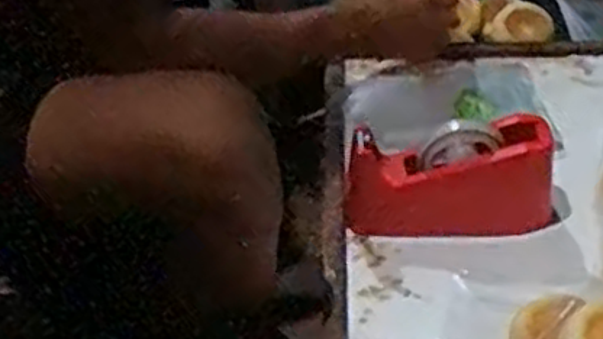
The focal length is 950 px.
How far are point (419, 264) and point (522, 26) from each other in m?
0.584

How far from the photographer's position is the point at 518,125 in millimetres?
931

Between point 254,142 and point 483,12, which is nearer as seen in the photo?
point 254,142

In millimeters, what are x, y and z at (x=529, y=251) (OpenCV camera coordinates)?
(219, 79, 901)

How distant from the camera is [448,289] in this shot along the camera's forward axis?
87.2 cm

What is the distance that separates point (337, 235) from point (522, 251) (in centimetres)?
18.2

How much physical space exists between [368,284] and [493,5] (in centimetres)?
70.3

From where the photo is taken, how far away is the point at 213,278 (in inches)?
32.36

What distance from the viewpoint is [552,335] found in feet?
2.565

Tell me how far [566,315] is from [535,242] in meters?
0.128

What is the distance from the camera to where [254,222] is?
2.612 ft

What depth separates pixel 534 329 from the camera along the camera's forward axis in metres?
0.796

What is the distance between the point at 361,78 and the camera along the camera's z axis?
1.137 meters

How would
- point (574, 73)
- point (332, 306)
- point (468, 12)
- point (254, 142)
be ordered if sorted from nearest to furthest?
point (254, 142), point (332, 306), point (574, 73), point (468, 12)

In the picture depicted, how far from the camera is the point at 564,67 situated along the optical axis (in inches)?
45.04

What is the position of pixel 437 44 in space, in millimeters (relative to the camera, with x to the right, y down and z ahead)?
(166, -153, 1152)

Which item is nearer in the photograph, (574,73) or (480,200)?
(480,200)

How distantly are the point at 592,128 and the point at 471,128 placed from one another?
0.208 metres

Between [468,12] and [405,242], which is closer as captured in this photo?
[405,242]

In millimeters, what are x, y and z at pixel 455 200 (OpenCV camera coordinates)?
(151, 30, 919)

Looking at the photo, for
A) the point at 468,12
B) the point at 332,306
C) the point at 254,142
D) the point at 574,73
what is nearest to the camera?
the point at 254,142

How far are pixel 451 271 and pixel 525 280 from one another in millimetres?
69

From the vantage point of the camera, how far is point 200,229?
0.784 metres
